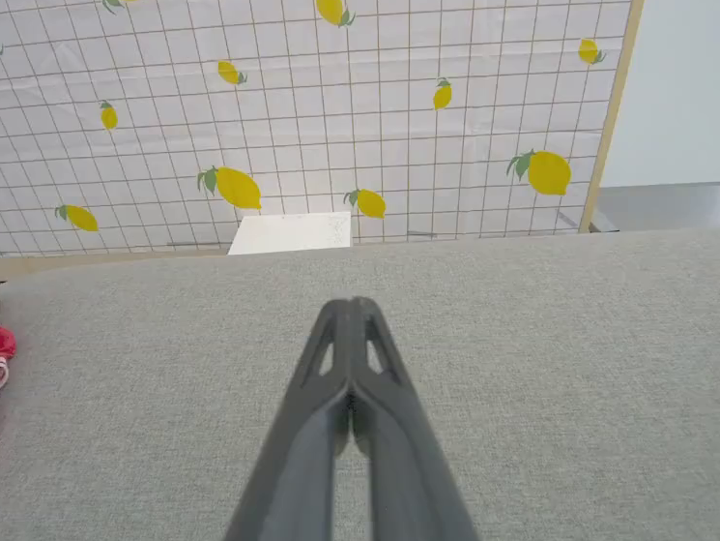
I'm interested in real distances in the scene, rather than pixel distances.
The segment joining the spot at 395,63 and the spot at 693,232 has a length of 21.2 in.
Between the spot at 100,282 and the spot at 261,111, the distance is 20.8 in.
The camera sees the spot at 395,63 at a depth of 31.9 in.
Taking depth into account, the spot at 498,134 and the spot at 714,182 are 25.3 in apart.
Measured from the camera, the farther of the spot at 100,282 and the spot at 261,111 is the spot at 261,111.
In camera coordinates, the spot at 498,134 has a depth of 34.7 in.
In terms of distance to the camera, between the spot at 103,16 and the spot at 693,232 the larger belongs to the spot at 103,16.
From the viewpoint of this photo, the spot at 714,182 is 45.2 in away.
